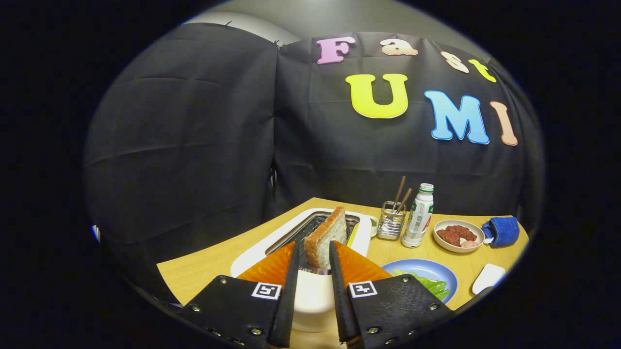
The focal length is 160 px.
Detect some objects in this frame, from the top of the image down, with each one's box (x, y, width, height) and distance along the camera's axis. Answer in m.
yellow letter U: [345, 74, 63, 44]; 0.674 m
white bottle: [401, 183, 33, 65]; 0.334 m
metal wire utensil holder: [377, 201, 29, 39]; 0.427 m

